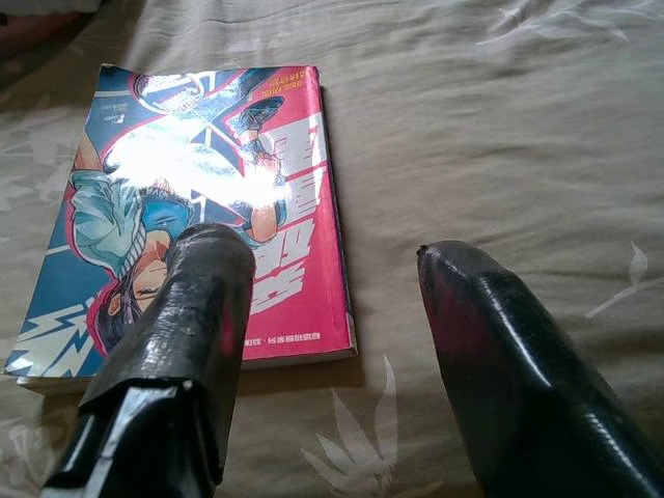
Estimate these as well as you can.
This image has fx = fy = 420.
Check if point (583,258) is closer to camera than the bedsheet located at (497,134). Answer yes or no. yes
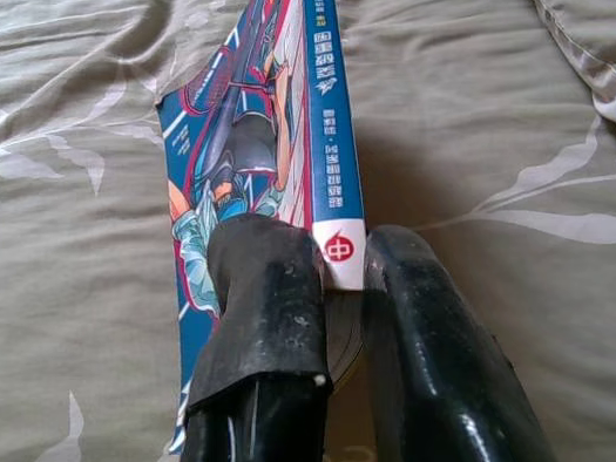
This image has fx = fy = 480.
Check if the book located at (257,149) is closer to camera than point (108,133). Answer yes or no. yes
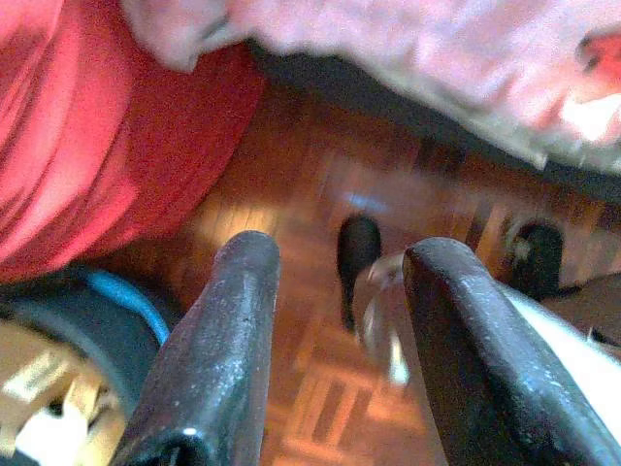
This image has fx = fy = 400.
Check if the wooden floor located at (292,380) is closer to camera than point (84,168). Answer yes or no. no
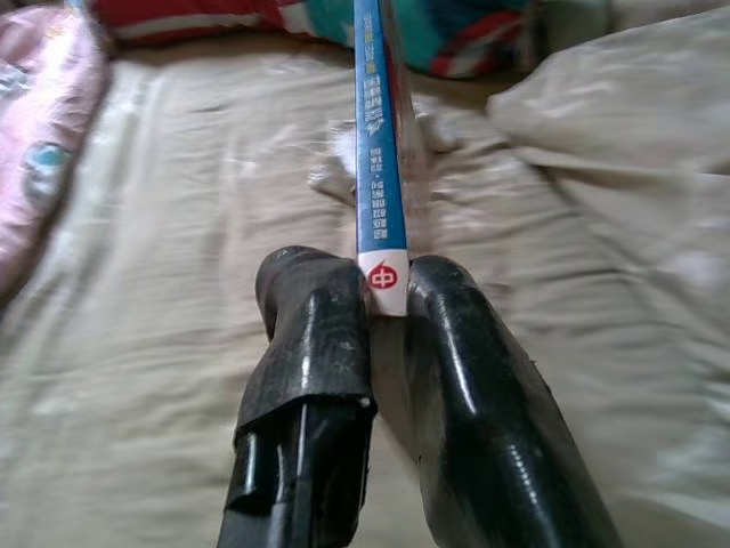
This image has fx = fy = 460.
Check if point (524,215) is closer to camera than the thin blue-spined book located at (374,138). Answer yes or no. no
